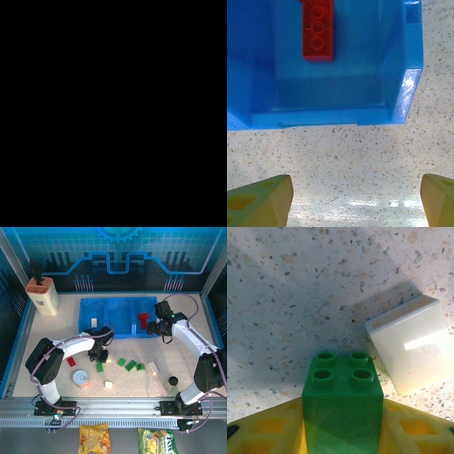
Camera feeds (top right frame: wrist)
depth from camera for the blue tray at (409,90) -> 4.6 inches
So how far away from us is the red brick at (317,33) in this picture? -> 7.8 inches
distance from camera to the spot at (280,166)? -> 9.1 inches
Determine whether the spot at (449,163) is located at a distance greater than 20 inches from the camera. -> no
I wonder if the spot at (249,136) is further away from the camera than the spot at (414,90). -> yes
Next, the distance between the red brick at (317,33) and the blue tray at (409,90). -> 5.0 inches
